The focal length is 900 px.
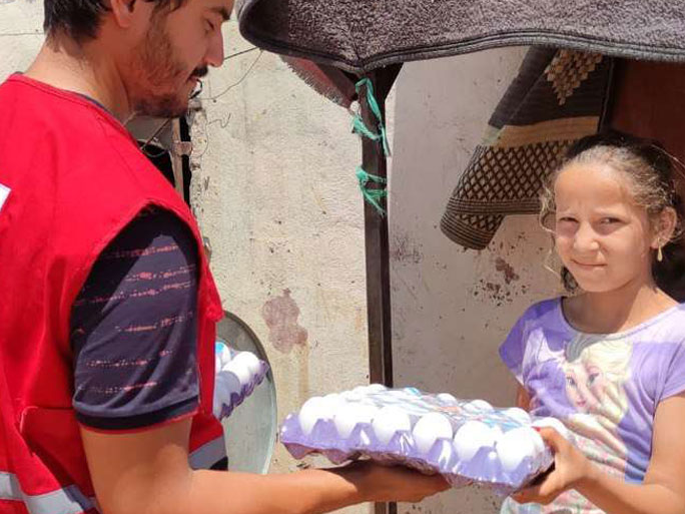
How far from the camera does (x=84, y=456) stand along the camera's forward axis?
1.01 metres

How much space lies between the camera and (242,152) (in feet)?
12.9

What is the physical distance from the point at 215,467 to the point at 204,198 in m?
3.03

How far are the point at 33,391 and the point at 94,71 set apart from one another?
0.40 meters

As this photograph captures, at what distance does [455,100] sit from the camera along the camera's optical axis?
128 inches

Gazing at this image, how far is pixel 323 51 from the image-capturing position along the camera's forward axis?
2.07m

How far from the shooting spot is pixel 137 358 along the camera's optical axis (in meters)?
0.93

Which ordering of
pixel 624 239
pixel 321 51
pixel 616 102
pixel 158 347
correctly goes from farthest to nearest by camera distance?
pixel 616 102
pixel 321 51
pixel 624 239
pixel 158 347

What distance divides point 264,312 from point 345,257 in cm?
50

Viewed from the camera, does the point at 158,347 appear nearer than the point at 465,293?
Yes

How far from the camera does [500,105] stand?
2.68 meters

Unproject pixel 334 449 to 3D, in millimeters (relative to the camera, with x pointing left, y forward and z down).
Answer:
(11, 1347, 286)

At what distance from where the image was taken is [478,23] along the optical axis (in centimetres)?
183

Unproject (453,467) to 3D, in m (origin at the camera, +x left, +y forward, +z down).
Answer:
(-0.16, 1.29, 0.30)

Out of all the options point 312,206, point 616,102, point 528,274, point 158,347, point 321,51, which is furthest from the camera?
point 312,206

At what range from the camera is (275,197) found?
3.83 metres

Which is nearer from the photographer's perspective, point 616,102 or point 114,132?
point 114,132

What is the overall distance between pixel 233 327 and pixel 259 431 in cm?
43

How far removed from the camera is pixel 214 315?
1042 millimetres

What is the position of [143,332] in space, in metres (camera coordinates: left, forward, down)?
(0.21, 0.93, 0.08)

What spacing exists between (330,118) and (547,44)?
1.96 metres

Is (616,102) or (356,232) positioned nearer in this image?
(616,102)

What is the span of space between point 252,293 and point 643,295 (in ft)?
8.13
